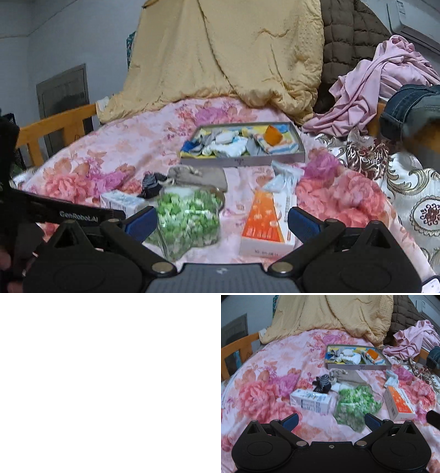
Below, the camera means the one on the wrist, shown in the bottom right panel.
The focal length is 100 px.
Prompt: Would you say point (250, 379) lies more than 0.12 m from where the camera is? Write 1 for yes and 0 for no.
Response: 1

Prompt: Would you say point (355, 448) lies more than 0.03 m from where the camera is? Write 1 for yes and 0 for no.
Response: 1

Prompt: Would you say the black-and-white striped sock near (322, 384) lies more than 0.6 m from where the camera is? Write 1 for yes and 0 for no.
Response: 0

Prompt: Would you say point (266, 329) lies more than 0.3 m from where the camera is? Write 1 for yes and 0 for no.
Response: 1

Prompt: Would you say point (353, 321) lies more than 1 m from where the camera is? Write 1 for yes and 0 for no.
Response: 0

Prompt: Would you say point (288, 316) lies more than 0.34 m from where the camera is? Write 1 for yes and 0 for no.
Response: 1

